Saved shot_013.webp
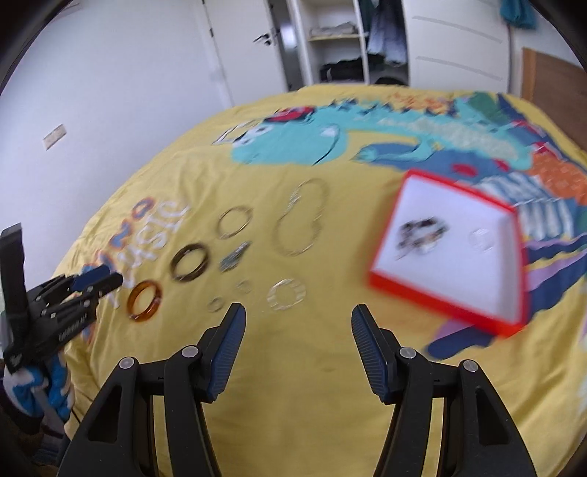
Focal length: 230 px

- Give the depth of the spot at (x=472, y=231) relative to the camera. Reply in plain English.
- The spot at (x=472, y=231) sits 262 millimeters from the camera.
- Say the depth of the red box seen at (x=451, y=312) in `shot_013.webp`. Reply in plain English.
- The red box seen at (x=451, y=312) in `shot_013.webp` appears at a camera distance of 192 millimeters.
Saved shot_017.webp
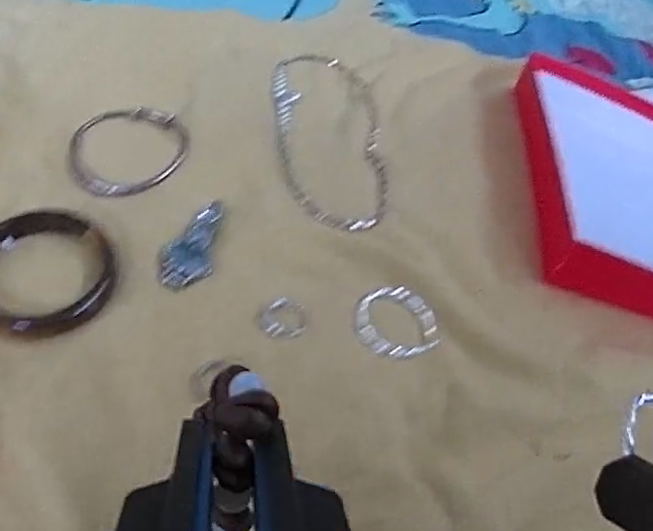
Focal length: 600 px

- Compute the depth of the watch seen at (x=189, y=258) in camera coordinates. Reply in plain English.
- The watch seen at (x=189, y=258) sits 287 millimeters from the camera.
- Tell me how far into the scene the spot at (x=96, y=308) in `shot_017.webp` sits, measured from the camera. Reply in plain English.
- The depth of the spot at (x=96, y=308) in `shot_017.webp` is 252 millimeters.
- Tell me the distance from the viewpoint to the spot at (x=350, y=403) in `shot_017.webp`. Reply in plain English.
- Seen from the camera, the spot at (x=350, y=403) in `shot_017.webp` lies at a depth of 253 millimeters.
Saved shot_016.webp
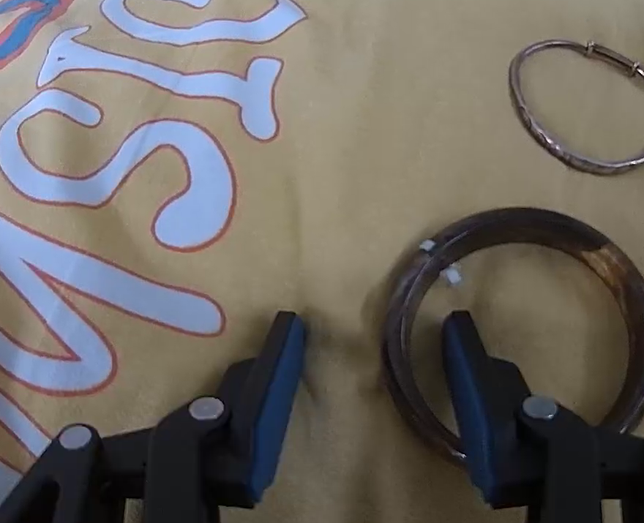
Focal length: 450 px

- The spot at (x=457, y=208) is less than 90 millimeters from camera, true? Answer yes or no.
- no
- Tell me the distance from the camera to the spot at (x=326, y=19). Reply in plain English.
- The distance from the camera to the spot at (x=326, y=19) comes out to 165 millimeters.
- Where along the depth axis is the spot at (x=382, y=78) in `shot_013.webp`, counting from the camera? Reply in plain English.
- The camera sees the spot at (x=382, y=78) in `shot_013.webp` at a depth of 1361 millimeters.
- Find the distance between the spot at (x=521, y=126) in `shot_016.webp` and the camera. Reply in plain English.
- Seen from the camera, the spot at (x=521, y=126) in `shot_016.webp` lies at a depth of 139 millimeters.
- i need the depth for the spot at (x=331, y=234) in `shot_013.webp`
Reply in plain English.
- The camera is separated from the spot at (x=331, y=234) in `shot_013.webp` by 314 millimeters.
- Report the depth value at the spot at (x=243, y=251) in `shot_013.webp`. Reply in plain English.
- The spot at (x=243, y=251) in `shot_013.webp` appears at a camera distance of 329 millimeters.
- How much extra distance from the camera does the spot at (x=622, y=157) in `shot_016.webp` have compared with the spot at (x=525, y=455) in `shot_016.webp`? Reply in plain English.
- Along the optical axis, the spot at (x=622, y=157) in `shot_016.webp` is offset behind the spot at (x=525, y=455) in `shot_016.webp` by 62 millimeters.
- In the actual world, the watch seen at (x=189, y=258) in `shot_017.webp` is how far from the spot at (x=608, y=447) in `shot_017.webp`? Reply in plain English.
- As the crow flies, the watch seen at (x=189, y=258) in `shot_017.webp` to the spot at (x=608, y=447) in `shot_017.webp` is 229 millimeters.
